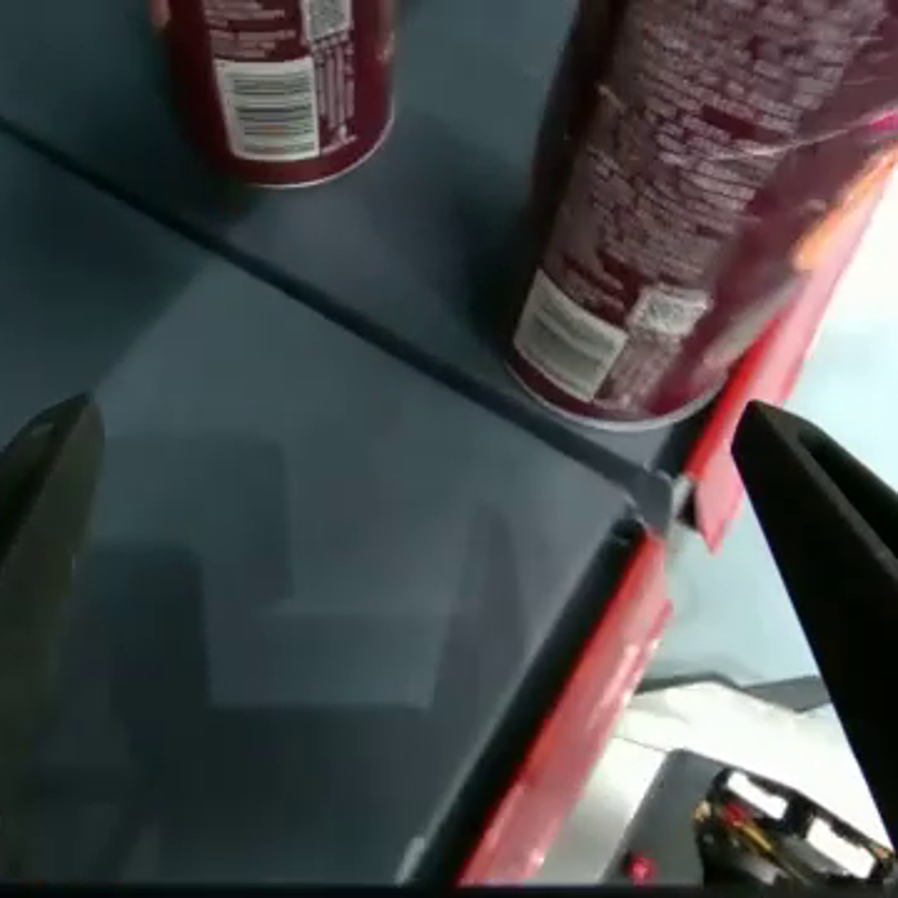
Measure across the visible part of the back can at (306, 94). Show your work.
True size ≈ 6.2 cm
Endpoints: (178, 94), (392, 94)
Apparent size = 392 - 178 = 214 px
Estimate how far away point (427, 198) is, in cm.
24.9
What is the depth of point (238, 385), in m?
0.226
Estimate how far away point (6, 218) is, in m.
0.245
